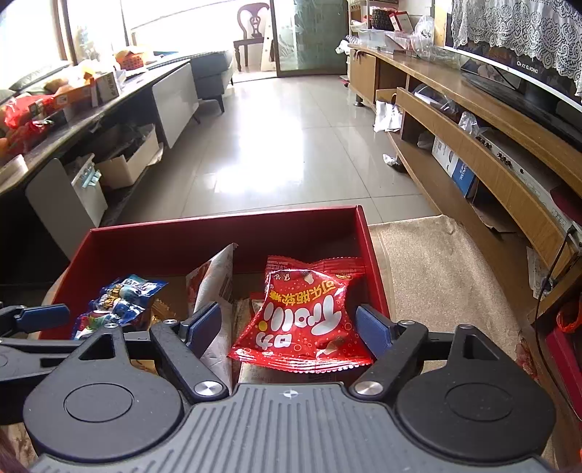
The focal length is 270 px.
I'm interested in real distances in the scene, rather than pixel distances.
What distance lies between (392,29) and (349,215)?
4.561ft

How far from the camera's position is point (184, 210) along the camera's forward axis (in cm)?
80.5

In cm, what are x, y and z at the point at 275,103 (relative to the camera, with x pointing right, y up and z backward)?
(-9.3, 87.8, -152.5)

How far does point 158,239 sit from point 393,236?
24.1 cm

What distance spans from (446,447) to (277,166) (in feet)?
3.20

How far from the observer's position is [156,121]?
2.690 feet

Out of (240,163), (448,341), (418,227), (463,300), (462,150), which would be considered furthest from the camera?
(240,163)

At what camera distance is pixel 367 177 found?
0.86 meters

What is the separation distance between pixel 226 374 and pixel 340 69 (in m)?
2.72

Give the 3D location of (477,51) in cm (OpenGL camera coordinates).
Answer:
(53.1, 55.0, -47.6)

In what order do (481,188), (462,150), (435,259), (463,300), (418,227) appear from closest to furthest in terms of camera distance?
(463,300)
(435,259)
(418,227)
(462,150)
(481,188)

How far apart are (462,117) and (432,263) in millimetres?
408

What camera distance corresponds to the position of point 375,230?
0.947 ft

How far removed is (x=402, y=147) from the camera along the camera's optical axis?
75.3 centimetres

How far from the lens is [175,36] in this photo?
7.821 ft

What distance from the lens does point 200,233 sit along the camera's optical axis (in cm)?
23.3

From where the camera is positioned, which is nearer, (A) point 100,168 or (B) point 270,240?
(B) point 270,240

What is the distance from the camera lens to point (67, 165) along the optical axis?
503 mm

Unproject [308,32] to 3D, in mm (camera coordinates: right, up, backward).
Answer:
(168, 1969, -1937)

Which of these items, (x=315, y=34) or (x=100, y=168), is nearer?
(x=100, y=168)

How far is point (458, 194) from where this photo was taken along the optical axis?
0.58 meters

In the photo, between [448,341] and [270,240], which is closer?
[448,341]

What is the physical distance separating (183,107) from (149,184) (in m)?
0.42
